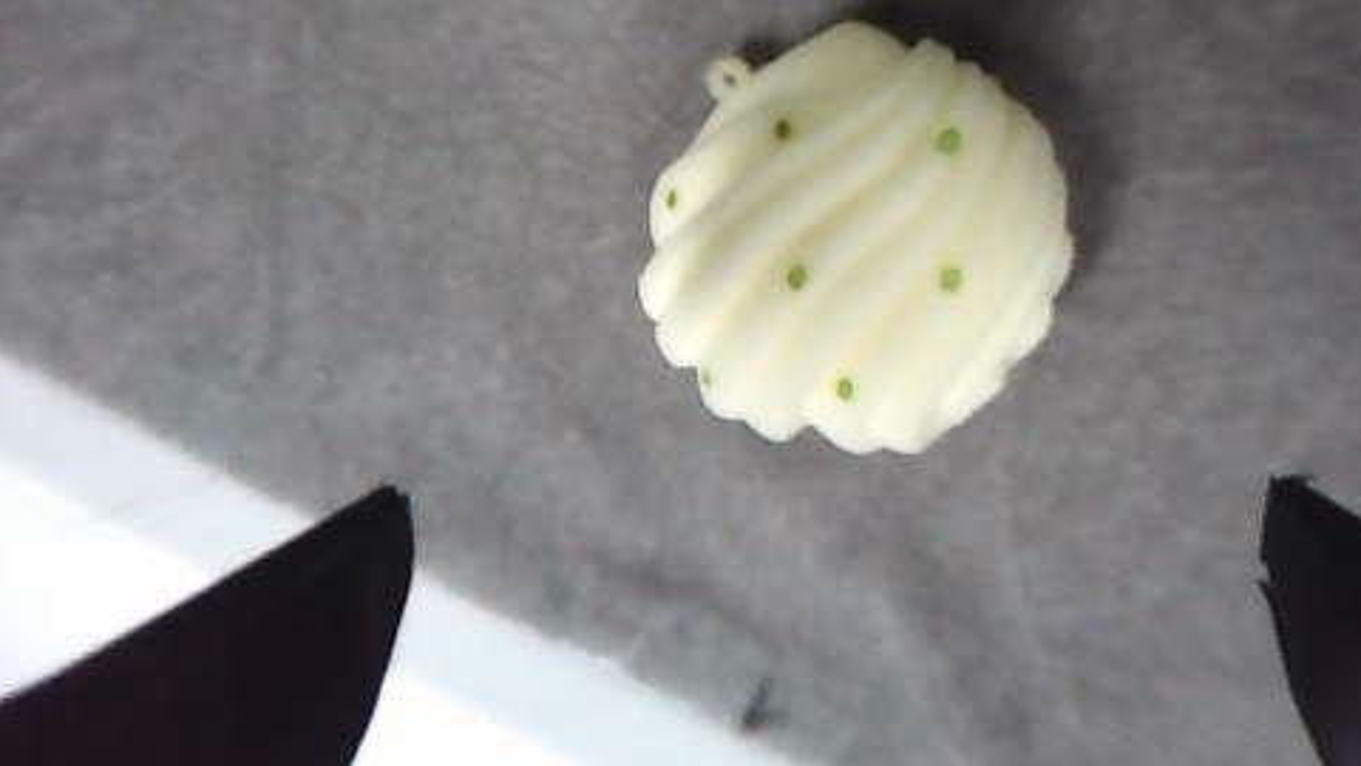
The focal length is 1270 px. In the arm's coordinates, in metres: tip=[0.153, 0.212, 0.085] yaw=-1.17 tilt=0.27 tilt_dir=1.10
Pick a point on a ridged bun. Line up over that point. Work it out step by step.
Ridged bun: at (863, 234)
Spot straight below the gripper: (894, 409)
Offset right in the picture ≈ -0.005 m
Offset up in the picture ≈ 0.023 m
Picture right, in the arm's axes = (cos(yaw), sin(yaw)) = (cos(-1.17), sin(-1.17)) = (0.390, -0.921)
Picture up, in the arm's axes = (-sin(yaw), cos(yaw)) = (0.921, 0.390)
Move = offset right · picture right + offset up · picture up = -0.005 · (0.390, -0.921) + 0.023 · (0.921, 0.390) = (0.019, 0.014) m
New position = tip + move = (0.153, 0.212) + (0.019, 0.014) = (0.172, 0.226) m
Distance to move = √(0.019² + 0.014²) = 0.024 m
Lined up to begin with (within 0.02 m)? 0.024 ≥ 0.02, so no
